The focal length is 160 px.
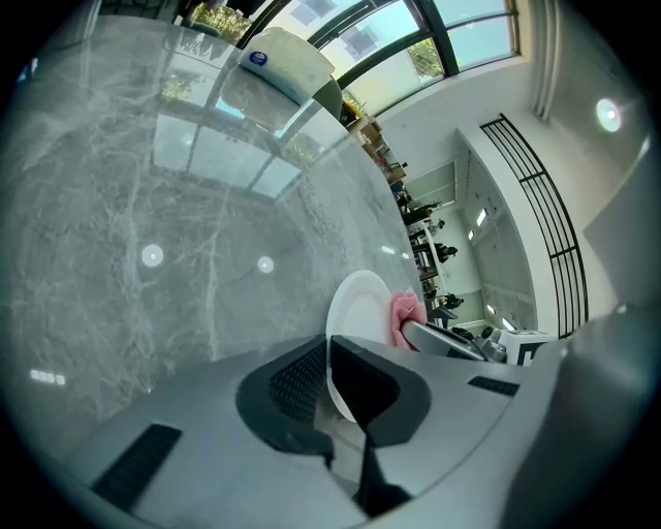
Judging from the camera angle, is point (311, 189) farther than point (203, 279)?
Yes

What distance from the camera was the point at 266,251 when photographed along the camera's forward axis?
4.01 inches

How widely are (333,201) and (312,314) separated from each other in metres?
0.14

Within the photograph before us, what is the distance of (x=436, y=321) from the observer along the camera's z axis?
8.340ft

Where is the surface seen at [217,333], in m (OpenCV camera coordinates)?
(-0.056, 0.037, 0.065)

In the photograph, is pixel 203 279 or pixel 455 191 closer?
pixel 203 279

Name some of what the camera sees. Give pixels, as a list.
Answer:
- plate (359, 309)

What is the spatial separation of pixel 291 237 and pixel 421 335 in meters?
0.18

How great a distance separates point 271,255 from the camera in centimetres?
10.4

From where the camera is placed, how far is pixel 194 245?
67mm

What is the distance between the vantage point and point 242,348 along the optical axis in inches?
2.84

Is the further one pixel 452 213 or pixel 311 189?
pixel 452 213

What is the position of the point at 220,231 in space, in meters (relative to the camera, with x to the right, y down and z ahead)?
(-0.064, -0.018, 0.081)

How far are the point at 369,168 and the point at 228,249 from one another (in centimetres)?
43.7

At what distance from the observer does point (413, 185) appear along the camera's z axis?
15.090 feet

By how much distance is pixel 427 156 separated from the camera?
326.2cm

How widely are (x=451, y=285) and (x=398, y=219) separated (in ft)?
25.39

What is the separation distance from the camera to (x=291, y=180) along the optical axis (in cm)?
13.9
